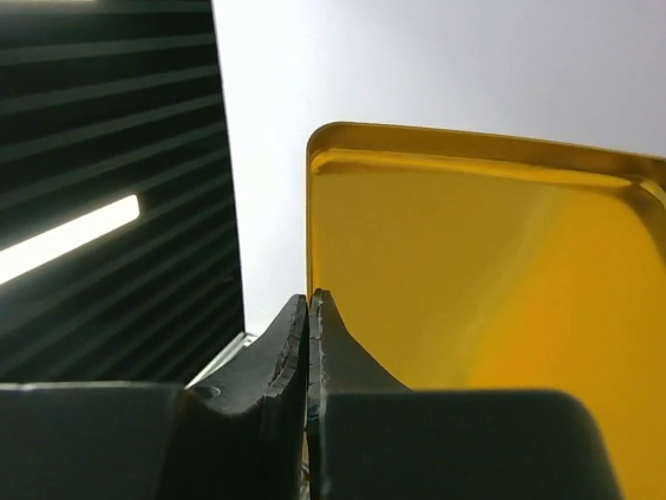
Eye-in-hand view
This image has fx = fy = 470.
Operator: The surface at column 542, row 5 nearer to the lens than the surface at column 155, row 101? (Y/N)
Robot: Y
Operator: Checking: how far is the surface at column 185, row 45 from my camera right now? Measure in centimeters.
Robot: 205.5
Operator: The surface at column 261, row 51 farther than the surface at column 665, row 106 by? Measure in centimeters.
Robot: 17.3
